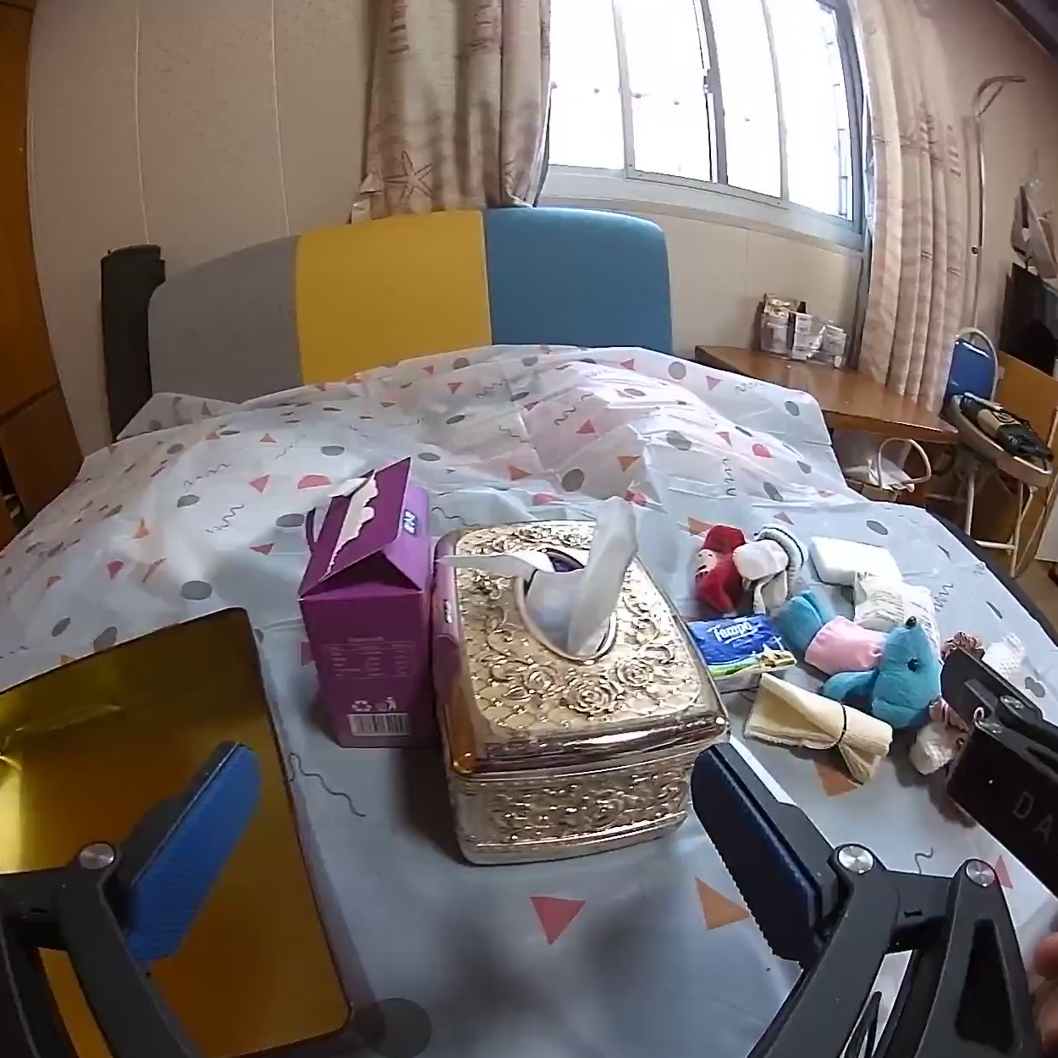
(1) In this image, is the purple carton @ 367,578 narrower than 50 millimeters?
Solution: No.
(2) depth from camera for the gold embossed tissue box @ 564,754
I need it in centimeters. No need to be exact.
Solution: Around 19 centimeters.
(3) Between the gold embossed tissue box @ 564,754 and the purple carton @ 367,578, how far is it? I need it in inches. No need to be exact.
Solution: Around 5 inches.
